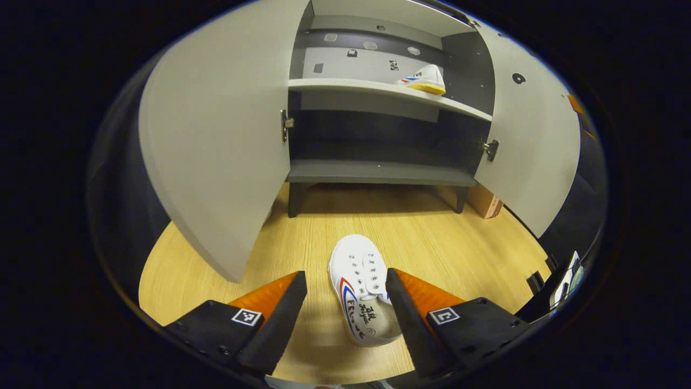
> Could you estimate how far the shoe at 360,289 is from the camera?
222 millimetres
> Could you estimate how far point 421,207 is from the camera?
481 millimetres
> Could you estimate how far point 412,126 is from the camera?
560 millimetres
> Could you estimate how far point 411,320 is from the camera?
69 millimetres
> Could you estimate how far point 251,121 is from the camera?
158 millimetres
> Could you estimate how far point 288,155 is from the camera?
323 millimetres
